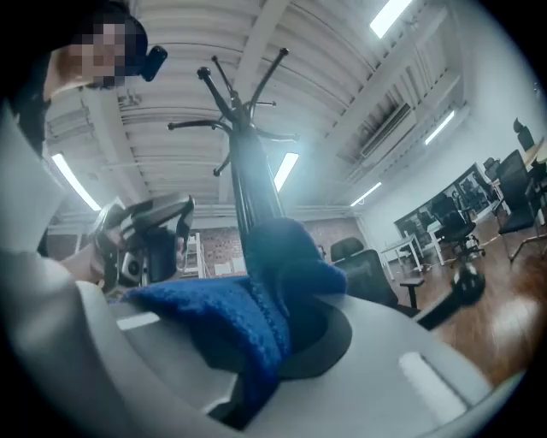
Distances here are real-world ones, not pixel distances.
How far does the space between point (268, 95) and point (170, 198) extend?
75.54 inches

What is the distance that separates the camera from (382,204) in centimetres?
391.9

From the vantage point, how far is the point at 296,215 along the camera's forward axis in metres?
3.703

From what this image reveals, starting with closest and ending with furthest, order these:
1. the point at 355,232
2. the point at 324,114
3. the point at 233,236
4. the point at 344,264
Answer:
the point at 344,264 → the point at 324,114 → the point at 233,236 → the point at 355,232

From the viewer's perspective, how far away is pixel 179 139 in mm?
1433

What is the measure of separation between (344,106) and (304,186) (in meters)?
2.018

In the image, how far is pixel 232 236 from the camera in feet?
9.255

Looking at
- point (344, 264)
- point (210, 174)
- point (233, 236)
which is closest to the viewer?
point (344, 264)

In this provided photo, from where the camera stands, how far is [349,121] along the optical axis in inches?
65.47

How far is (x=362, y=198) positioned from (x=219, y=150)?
3918mm

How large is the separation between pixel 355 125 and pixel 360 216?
4062mm

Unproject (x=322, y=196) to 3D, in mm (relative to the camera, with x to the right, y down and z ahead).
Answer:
(1480, -620, 3967)

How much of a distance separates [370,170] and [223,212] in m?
3.778

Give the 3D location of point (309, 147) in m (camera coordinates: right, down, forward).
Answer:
(0.638, -1.299, 2.252)

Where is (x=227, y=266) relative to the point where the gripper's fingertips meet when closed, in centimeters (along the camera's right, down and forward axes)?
(-99.4, 99.4, 235.9)

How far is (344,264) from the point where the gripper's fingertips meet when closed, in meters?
1.301

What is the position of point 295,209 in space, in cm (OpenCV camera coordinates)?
(50.8, -17.6, 342.0)

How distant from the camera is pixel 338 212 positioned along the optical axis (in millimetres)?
4566

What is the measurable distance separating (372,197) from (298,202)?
3.025 metres

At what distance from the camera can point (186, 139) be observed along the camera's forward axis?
1486mm

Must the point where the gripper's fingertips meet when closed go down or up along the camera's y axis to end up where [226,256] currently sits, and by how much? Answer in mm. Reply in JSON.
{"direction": "down", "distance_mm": 803}

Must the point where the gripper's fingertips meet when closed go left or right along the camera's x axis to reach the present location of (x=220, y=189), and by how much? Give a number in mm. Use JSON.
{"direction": "left", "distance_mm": 1031}

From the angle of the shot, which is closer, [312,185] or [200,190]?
[200,190]

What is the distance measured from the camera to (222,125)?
0.250 metres

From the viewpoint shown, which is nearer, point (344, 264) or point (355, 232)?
point (344, 264)

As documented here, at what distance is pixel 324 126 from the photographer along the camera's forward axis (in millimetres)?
1876
